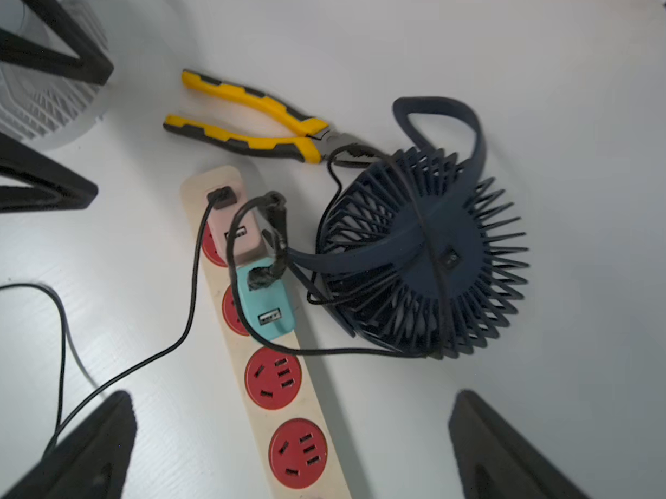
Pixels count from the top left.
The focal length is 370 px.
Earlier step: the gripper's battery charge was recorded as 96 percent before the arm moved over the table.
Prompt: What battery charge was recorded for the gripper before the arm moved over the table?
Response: The recorded battery charge was 96 percent.

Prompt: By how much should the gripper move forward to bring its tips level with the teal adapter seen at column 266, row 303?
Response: 3.6 inches

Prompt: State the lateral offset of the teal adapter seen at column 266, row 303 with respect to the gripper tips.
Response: 0.6 inches left

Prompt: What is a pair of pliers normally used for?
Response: Pliers are normally used for gripping, bending or cutting materials such as wire.

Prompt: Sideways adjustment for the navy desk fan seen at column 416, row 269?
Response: 3.0 inches right

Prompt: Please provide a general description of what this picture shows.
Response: The picture shows a dark blue fan, a pair of yellow and black pliers, and a power strip with adapters and black cables on a pale surface, with parts of a gripper at the edges.

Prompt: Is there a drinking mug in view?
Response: No, there is not.

